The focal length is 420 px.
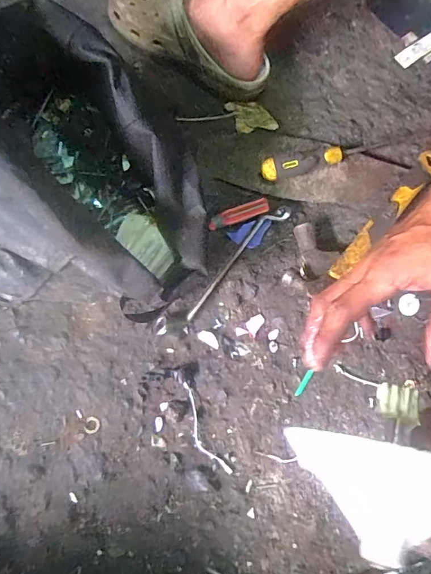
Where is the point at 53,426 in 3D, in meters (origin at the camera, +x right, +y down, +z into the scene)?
(-0.194, 0.168, 0.518)

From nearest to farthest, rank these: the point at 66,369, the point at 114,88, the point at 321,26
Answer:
the point at 114,88 < the point at 66,369 < the point at 321,26

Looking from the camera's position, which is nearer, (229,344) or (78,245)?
(78,245)

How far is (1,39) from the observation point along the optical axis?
420 millimetres

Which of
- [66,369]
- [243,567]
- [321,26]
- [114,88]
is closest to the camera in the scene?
[114,88]

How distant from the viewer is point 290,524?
0.48 meters

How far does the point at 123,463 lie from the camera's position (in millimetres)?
506

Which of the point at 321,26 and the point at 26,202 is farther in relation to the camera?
the point at 321,26

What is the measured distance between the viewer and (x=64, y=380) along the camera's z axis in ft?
1.74

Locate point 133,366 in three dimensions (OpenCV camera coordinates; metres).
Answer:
(-0.102, 0.099, 0.533)

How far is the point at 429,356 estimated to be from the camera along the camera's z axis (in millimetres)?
285

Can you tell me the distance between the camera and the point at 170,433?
514mm

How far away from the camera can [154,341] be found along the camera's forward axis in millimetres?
541

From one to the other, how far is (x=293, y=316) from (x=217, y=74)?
358mm

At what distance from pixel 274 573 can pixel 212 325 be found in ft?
0.93

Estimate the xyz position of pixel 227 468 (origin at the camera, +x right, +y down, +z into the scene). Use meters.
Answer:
(0.015, 0.213, 0.499)

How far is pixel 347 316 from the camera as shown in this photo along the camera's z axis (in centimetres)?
29.1

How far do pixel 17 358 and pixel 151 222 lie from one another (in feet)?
0.79

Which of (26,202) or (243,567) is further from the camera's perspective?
(243,567)

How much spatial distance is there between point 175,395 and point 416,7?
0.70 metres

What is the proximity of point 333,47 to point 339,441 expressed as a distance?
0.60m

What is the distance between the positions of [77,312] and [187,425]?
0.664ft

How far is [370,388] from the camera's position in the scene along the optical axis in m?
0.51
